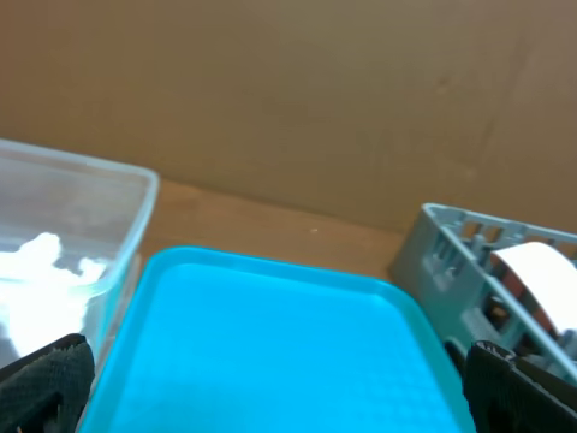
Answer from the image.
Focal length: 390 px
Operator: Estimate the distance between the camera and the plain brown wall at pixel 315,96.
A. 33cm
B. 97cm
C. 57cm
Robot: C.
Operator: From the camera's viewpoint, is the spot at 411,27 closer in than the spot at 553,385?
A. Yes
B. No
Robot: B.
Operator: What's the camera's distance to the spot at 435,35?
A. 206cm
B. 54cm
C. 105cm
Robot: B.
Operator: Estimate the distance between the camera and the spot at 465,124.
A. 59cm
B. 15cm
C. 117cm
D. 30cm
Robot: A.
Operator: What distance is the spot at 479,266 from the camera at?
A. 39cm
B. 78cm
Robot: A.
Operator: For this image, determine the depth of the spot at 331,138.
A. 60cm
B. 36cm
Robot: A.
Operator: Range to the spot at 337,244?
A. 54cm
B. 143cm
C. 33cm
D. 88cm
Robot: A.
